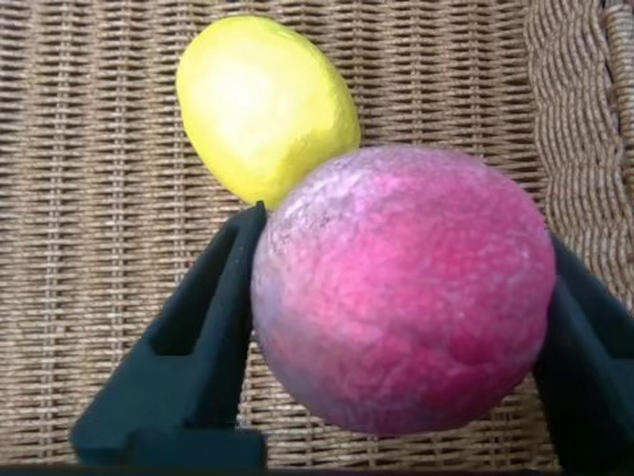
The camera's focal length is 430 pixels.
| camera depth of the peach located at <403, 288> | 7.5 centimeters. |
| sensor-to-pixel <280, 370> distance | 8.6 centimeters. |
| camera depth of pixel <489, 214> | 8.2 centimeters. |
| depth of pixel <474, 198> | 8.3 centimeters. |
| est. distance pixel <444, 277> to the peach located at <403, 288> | 0.8 centimeters. |
